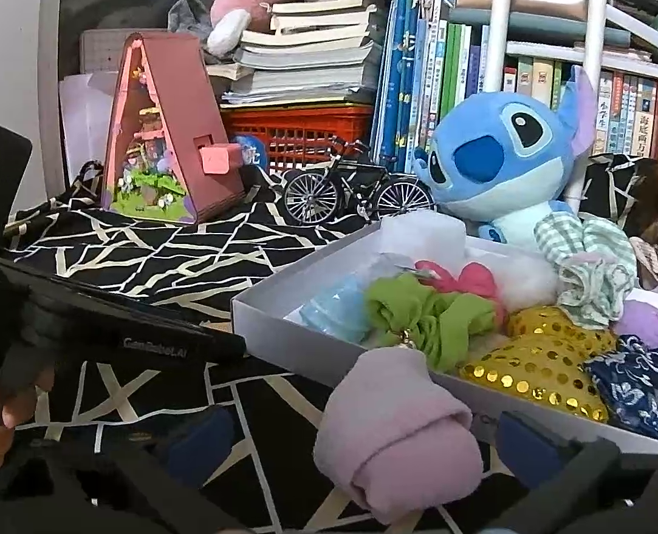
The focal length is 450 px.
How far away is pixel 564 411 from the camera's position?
0.187m

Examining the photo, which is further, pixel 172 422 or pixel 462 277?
pixel 462 277

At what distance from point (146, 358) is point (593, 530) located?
170 millimetres

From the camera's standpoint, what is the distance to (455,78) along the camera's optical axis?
49.8 cm

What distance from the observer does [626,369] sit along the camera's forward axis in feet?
0.644

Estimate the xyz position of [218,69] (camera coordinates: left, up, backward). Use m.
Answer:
(0.151, 0.266, -0.557)

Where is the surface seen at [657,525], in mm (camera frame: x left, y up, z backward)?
(-47, -37, -45)

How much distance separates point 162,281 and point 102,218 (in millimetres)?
247

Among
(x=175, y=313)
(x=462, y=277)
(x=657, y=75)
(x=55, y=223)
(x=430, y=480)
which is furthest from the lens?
(x=55, y=223)

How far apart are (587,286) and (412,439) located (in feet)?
0.495

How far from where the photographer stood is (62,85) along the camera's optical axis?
0.556 m

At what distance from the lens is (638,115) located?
40.5cm

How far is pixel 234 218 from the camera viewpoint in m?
0.563

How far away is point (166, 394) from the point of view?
0.242m

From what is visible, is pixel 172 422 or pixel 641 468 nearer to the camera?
pixel 641 468

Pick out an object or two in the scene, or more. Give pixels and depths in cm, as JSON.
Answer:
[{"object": "white box", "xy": [276, 335], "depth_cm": 26.2}, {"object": "model bicycle", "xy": [361, 189], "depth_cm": 53.1}, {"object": "green cloth", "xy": [428, 320], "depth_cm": 25.8}, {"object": "gold sequin pouch", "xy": [541, 365], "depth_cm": 21.1}, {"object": "Stitch plush", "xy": [501, 159], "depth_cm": 36.5}, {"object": "rolled mauve sock", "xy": [401, 444], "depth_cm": 15.5}]

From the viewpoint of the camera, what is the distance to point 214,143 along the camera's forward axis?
569 mm

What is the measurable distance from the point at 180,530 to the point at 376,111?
21.23 inches
